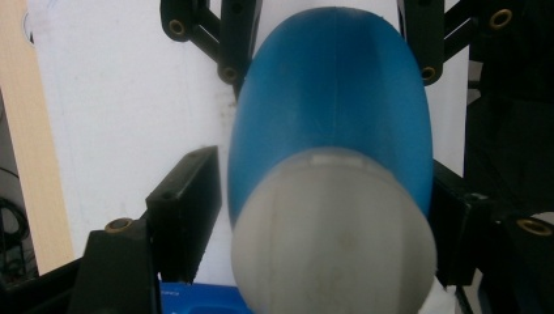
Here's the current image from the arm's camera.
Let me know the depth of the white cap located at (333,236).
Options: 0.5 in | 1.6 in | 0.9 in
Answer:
1.6 in
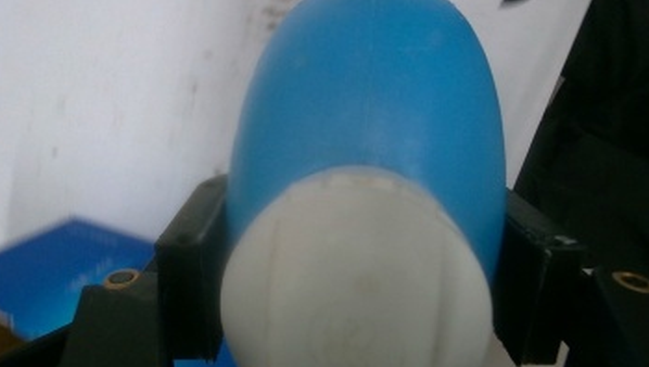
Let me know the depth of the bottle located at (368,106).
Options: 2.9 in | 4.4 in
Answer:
2.9 in
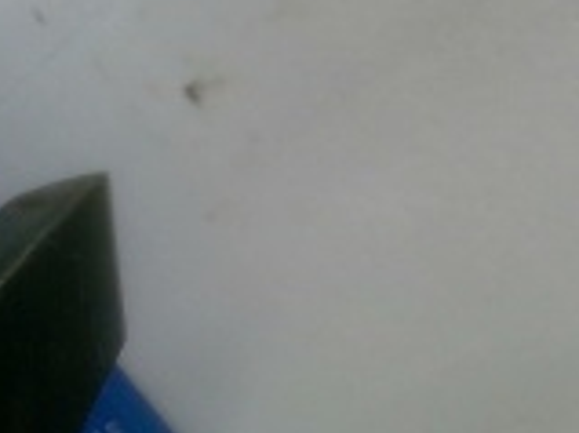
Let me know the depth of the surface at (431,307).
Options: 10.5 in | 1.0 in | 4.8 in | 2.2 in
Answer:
10.5 in
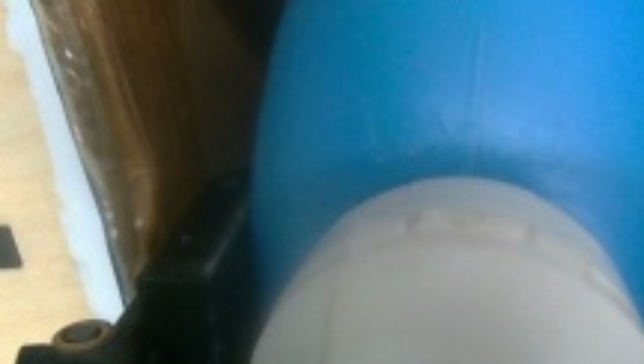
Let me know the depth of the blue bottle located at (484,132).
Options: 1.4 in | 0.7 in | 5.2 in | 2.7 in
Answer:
2.7 in
